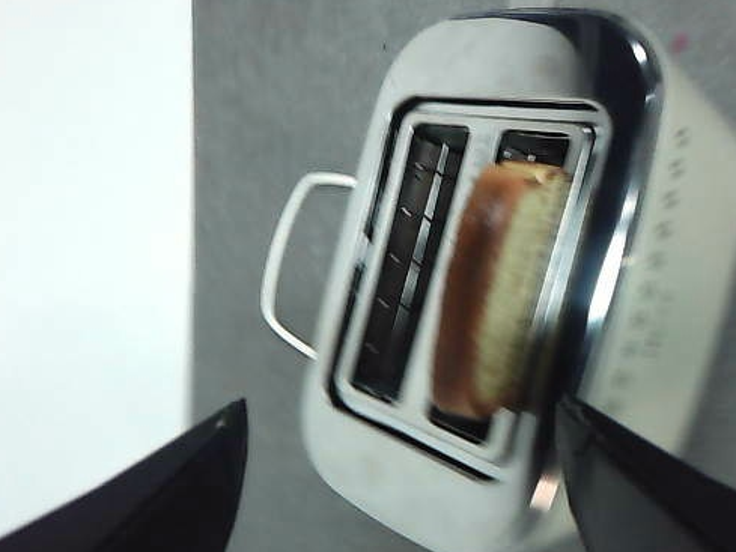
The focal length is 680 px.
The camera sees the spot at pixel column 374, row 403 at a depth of 34 cm.
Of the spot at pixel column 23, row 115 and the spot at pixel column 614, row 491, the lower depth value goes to the spot at pixel column 614, row 491.
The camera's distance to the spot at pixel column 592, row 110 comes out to 29 cm.
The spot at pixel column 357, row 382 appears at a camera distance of 35 cm.
